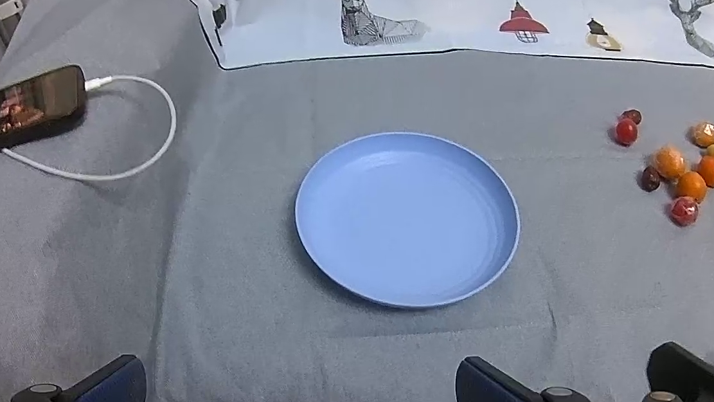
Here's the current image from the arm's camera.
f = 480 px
### To shrink the gap between the phone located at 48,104 and the plastic-wrapped orange located at 669,162, which way in the picture should the phone be slid, left or right?
Right.

### Cropping away the half of the image with the plastic-wrapped orange located at 669,162, which half would be kept, left or right?
Left.

### If the two vertical halves of the frame changed places, would the phone be found to the left of the centre line?
No.

